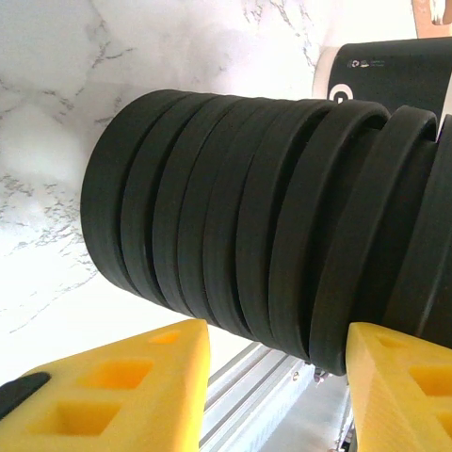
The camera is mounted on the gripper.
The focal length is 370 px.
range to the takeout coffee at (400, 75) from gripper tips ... 21 cm.
